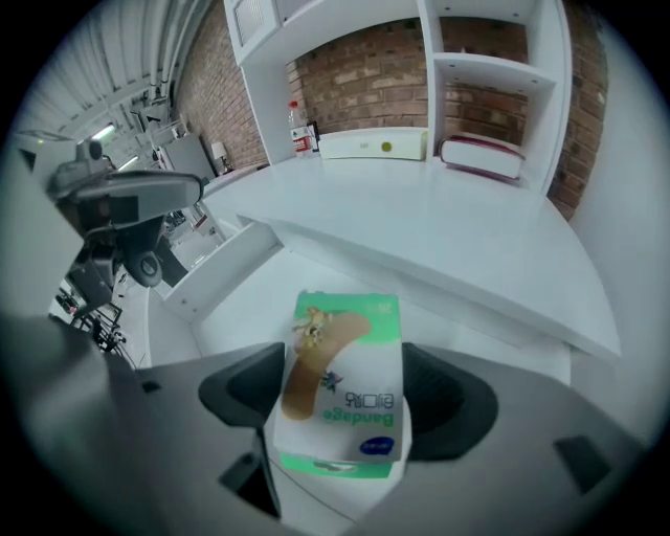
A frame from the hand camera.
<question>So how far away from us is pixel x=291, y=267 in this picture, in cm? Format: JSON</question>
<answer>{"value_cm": 32.8}</answer>
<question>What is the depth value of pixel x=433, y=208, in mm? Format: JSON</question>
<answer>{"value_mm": 160}</answer>
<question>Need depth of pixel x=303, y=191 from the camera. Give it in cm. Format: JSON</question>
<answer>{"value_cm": 26.4}</answer>
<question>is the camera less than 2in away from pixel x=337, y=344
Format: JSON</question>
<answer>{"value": false}</answer>
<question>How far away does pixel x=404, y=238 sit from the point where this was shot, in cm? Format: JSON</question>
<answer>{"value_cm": 13.2}</answer>
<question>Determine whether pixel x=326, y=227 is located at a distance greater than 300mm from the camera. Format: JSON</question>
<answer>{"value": false}</answer>
